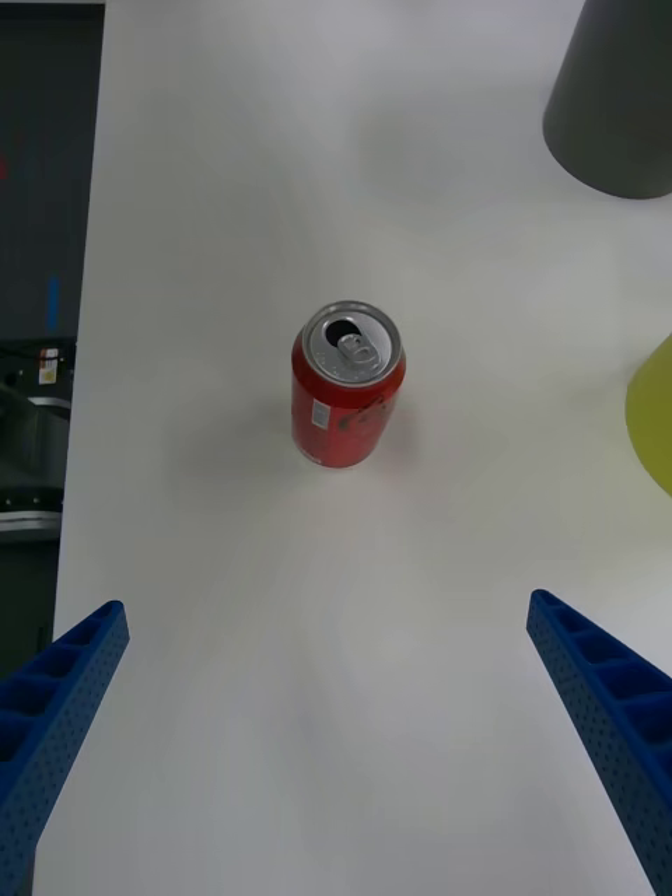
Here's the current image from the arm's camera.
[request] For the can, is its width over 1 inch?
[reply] Yes
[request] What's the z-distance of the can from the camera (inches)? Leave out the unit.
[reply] 11.7
